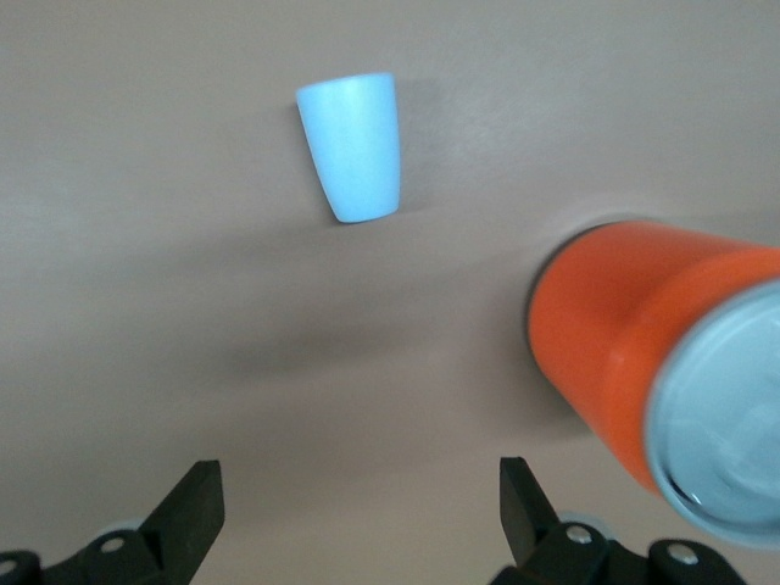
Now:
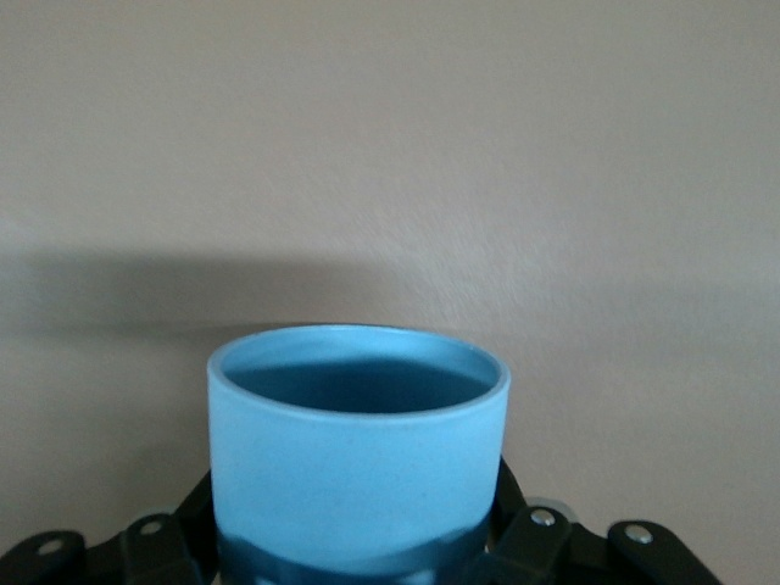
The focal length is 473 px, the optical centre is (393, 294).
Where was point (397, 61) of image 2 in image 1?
out of view
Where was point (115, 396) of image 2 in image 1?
[260, 116]
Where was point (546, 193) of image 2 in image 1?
out of view
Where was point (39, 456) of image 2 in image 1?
[240, 147]
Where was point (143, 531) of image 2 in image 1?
on the gripper
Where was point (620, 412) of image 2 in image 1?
[479, 70]
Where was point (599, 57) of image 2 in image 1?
out of view
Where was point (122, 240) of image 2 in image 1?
[242, 48]
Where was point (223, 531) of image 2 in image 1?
on the gripper
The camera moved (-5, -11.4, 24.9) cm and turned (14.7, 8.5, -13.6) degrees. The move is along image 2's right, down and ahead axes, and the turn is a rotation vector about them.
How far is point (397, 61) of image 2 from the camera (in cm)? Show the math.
Match in image 1: out of view, so can't triangulate
Depth by eye ≈ 17.6 cm
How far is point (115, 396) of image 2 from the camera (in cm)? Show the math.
Match in image 1: (260, 116)
Lens distortion: small
Without the rotation = (260, 116) rotated by (-14.7, -8.5, 13.6) degrees = (225, 206)
Disparity in y = 206 − 396 = -190 px
Pixels from centre = 206 − 294 = -88 px
Depth = (focal length × move down − pixels from centre × move ahead) ÷ disparity = (473 × (-11.4) − (-88) × 24.9) ÷ (-190) = (-5392.2 − (-2191.2)) ÷ (-190) = -3201 ÷ (-190) = 16.8 cm
